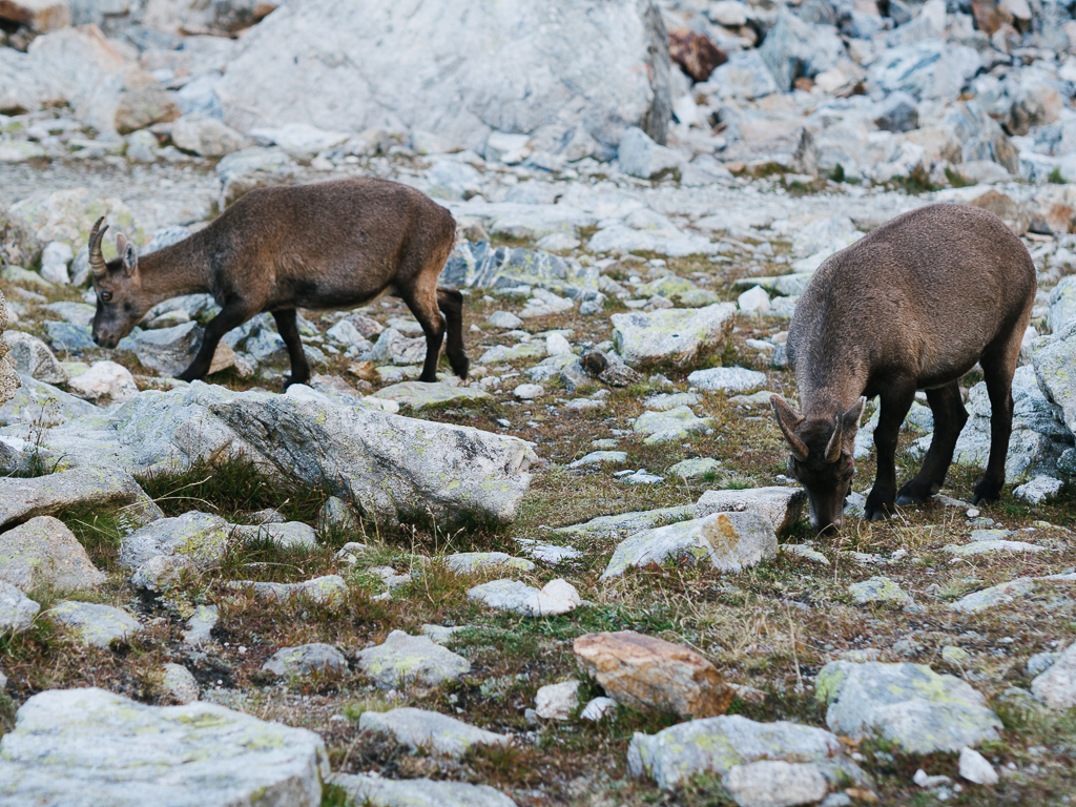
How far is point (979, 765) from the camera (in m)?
6.465
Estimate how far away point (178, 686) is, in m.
7.996
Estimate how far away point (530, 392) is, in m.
21.125
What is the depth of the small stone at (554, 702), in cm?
795.7
